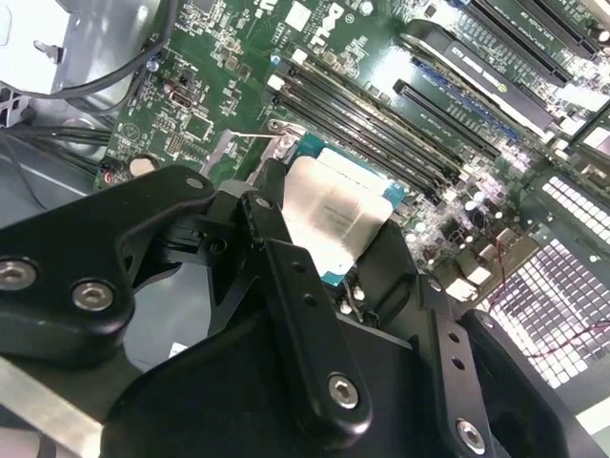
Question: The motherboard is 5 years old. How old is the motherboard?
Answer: 5 years old.

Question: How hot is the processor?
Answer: Can't tell from the photo.

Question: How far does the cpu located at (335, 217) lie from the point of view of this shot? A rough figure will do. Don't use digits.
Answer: one hundred forty-five millimetres

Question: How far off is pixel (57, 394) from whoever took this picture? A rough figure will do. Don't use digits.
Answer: fifty-four millimetres

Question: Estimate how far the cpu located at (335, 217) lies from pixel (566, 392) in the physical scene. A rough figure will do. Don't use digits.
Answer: one hundred ninety-one millimetres

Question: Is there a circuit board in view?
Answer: Yes, a green circuit board is in view.

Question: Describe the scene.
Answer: A black robotic gripper reaches over a green motherboard inside an open metal computer case. A silver-topped chip sits between its fingers, with long memory slots nearby. Cables run along the left side, and there is perforated metal on the right.

